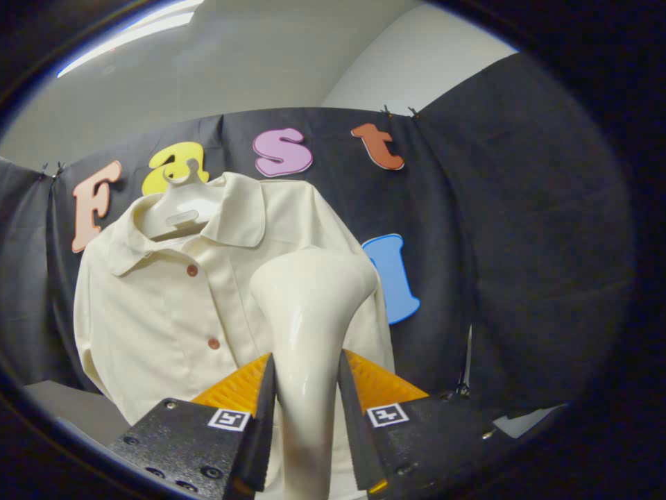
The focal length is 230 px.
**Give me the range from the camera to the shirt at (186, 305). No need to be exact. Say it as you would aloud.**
twenty centimetres

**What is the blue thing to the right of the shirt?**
A decorative letter, partly hidden

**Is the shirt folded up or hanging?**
Hanging up

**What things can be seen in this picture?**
A cream shirt on a hanger, a glossy cream object held in a gripper, colourful letters and a black curtain.

